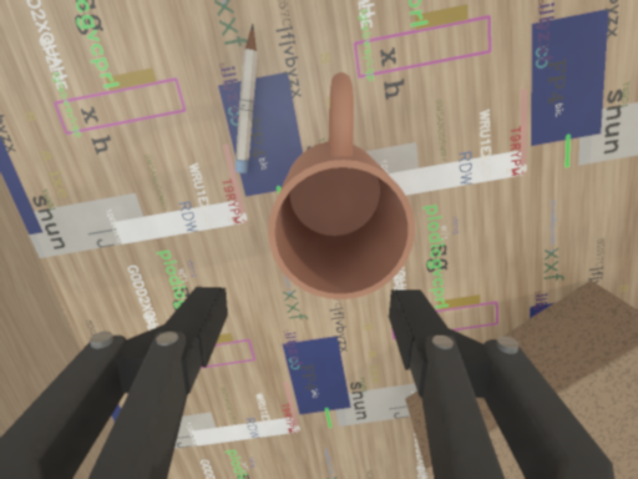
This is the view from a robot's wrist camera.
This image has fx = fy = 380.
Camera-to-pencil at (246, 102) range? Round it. About 23 centimetres
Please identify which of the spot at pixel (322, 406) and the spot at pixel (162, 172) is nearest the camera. The spot at pixel (162, 172)
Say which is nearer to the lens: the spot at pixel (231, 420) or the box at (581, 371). The box at (581, 371)
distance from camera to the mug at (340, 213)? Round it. About 26 centimetres
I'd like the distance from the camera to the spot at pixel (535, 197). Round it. About 26 centimetres
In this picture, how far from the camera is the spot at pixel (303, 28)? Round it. About 22 centimetres
